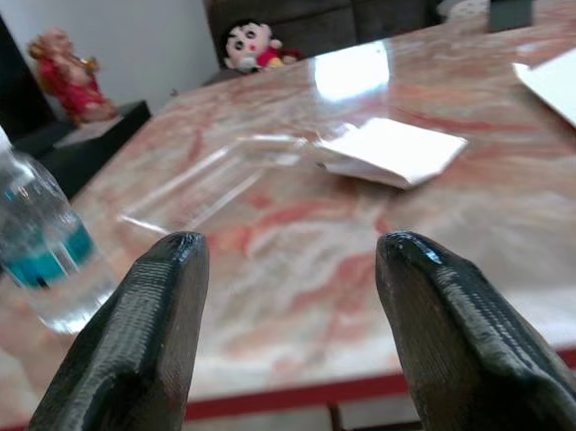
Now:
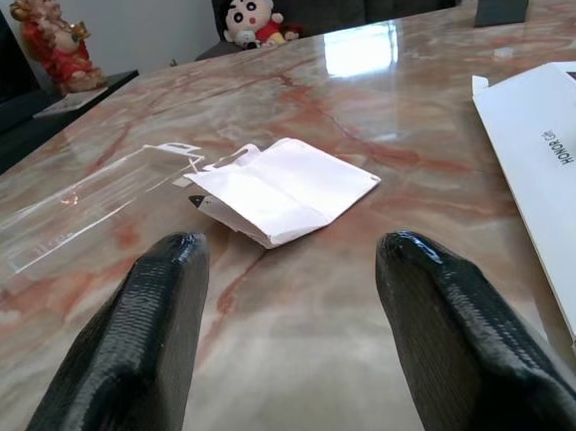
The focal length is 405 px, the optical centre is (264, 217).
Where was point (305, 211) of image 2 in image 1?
[421, 164]
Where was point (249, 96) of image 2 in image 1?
[304, 99]
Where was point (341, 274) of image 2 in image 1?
[469, 199]
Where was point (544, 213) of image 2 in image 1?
out of view
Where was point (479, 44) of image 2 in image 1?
[499, 44]
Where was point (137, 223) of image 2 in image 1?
[264, 193]
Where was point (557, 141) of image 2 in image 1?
out of view
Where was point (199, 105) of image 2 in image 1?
[258, 111]
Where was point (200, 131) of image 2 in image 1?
[275, 128]
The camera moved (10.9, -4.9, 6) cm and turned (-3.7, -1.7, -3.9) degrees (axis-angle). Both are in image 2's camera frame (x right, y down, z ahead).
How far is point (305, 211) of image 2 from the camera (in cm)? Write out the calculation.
Same point in image 1: (421, 164)
Lens distortion: small
Corrected for the turn = (421, 164) rotated by (3.7, 1.7, 3.9) degrees = (441, 148)
Parallax in x = 441 - 305 = 136 px
Pixels from centre = 441 - 264 = 177 px
Depth = (focal length · move right - pixels from centre · move ahead) / parallax = (405 · 10.9 - 177 · 6) / 136 = (4414.5 - 1062) / 136 = 3352.5 / 136 = 24.7 cm
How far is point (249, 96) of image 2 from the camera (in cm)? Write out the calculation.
Same point in image 1: (304, 99)
Lens distortion: small
Corrected for the turn = (304, 99) rotated by (3.7, 1.7, 3.9) degrees = (326, 73)
Parallax in x = 326 - 249 = 77 px
Pixels from centre = 326 - 264 = 62 px
Depth = (focal length · move right - pixels from centre · move ahead) / parallax = (405 · 10.9 - 62 · 6) / 77 = (4414.5 - 372) / 77 = 4042.5 / 77 = 52.5 cm
